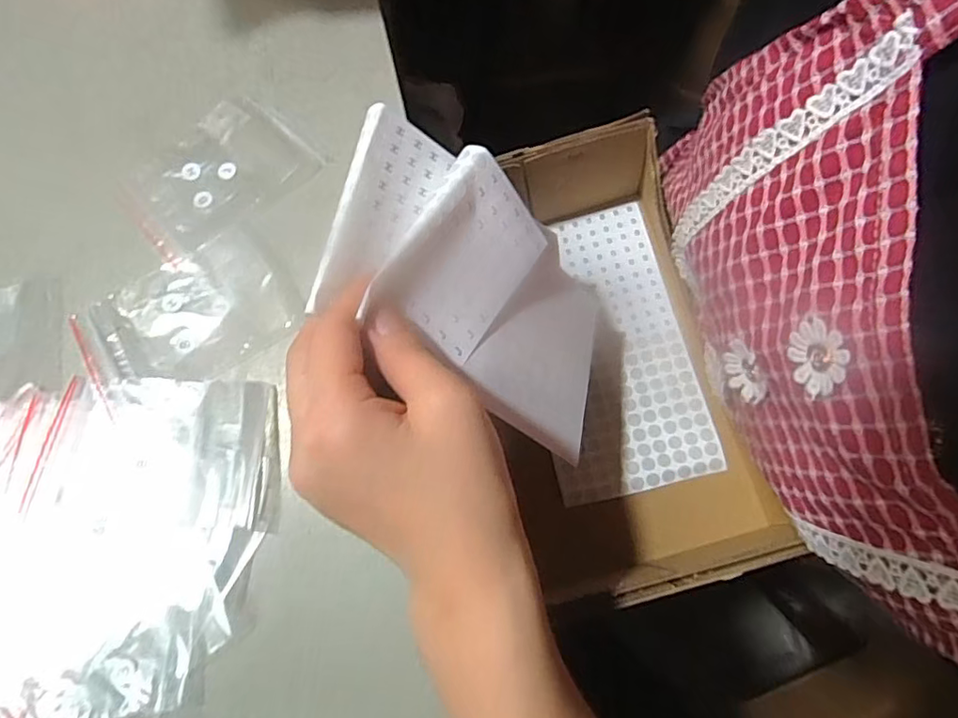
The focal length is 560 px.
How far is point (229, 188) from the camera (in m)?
0.311
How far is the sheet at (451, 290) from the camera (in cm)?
30.7
